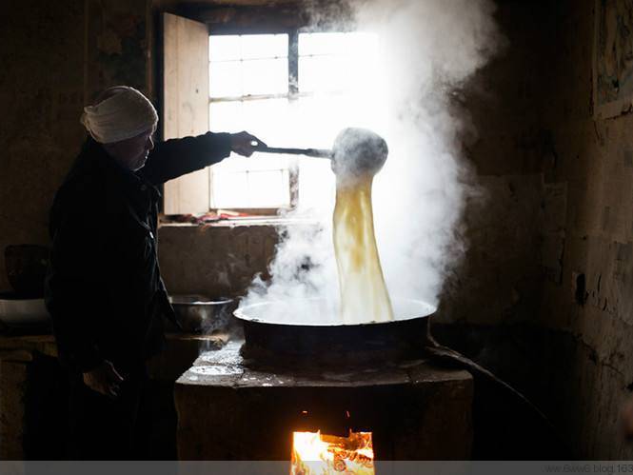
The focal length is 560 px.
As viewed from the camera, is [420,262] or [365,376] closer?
[365,376]

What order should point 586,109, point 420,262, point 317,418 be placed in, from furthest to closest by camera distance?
point 420,262 → point 586,109 → point 317,418

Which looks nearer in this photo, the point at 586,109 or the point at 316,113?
the point at 586,109

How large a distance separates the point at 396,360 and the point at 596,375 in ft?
4.06

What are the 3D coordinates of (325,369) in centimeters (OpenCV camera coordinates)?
(4, 70, 296)

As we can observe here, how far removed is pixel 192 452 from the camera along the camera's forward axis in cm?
278

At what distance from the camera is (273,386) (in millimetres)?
2736

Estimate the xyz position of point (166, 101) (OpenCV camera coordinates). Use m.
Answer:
(-1.27, -1.15, 4.69)

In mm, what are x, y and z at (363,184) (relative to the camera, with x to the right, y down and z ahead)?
(290, -332, 3498)

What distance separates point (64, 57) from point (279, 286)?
2.63m

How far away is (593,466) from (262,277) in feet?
8.84

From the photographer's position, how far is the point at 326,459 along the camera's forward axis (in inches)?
115

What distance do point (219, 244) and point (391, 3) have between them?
2454 millimetres

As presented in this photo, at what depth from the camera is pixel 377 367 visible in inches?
117

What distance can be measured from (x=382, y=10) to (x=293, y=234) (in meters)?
2.00

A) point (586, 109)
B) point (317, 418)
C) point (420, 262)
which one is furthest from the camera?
point (420, 262)

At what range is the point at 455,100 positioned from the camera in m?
4.53

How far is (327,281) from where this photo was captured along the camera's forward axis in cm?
452

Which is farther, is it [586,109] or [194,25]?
[194,25]

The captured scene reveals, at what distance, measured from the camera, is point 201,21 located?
516 cm

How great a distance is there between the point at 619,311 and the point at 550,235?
1349 millimetres

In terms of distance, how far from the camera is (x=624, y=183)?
117 inches

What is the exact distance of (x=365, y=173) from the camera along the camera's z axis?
3.46 metres
